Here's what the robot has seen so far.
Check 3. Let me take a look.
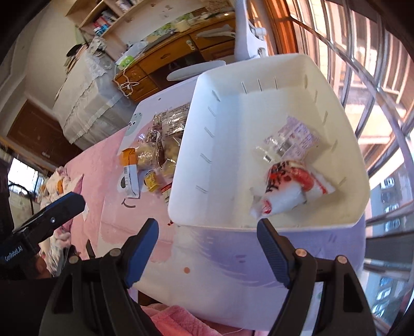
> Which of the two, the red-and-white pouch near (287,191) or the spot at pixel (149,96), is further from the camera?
spot at pixel (149,96)
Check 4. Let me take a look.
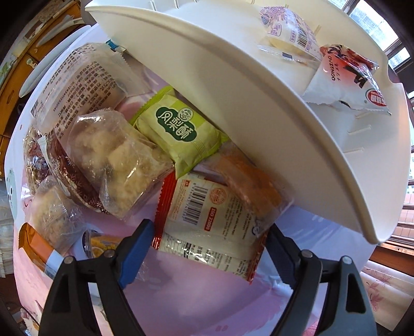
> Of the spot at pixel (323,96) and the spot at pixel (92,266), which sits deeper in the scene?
spot at pixel (323,96)
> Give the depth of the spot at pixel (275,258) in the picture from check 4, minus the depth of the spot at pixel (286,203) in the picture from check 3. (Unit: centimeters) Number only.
-7.8
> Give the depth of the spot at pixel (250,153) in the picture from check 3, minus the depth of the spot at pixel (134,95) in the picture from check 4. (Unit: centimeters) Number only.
15.7
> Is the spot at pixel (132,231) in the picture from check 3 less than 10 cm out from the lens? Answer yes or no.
No
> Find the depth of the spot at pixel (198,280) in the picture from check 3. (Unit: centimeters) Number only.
23.3
